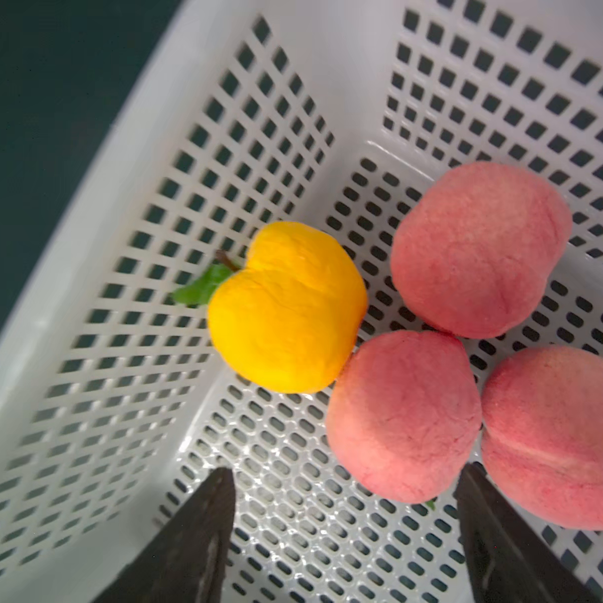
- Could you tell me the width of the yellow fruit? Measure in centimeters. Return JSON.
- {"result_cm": 5.8}
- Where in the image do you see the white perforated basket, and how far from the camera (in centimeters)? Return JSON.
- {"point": [65, 335], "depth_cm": 12.0}
